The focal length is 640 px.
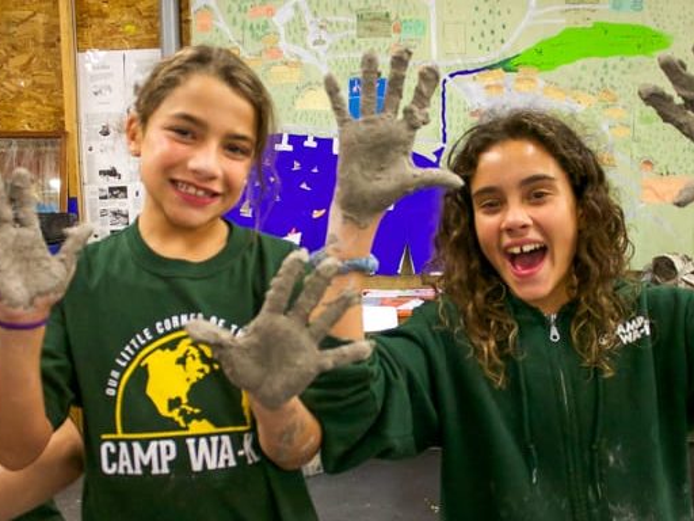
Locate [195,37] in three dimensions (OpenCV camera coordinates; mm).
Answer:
(-850, -1257, 3619)

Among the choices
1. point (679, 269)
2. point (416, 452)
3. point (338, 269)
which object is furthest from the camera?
point (679, 269)

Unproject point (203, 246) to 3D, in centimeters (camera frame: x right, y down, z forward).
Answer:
(-26, -3, 117)

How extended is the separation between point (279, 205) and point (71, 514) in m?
1.81

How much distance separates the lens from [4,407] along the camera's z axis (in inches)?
38.3

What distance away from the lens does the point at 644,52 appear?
3459 mm

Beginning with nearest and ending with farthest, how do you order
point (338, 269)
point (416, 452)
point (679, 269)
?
point (338, 269) → point (416, 452) → point (679, 269)

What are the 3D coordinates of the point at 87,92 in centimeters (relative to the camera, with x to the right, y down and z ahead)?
(-151, -97, 376)

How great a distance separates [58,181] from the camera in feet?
12.3

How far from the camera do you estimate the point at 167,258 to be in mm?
1137

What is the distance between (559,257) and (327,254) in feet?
1.65

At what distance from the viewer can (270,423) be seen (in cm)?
99

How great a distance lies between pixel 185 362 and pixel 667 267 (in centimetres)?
292

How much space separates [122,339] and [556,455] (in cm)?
82

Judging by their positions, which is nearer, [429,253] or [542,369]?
[542,369]

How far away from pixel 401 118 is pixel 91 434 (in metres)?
0.75

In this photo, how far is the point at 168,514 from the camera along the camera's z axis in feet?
3.55

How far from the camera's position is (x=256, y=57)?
11.7 feet

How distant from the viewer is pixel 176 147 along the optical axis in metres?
1.10

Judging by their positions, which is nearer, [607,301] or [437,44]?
[607,301]

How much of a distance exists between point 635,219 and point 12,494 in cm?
332

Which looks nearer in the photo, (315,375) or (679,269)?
(315,375)

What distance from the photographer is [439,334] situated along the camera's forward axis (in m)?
1.28
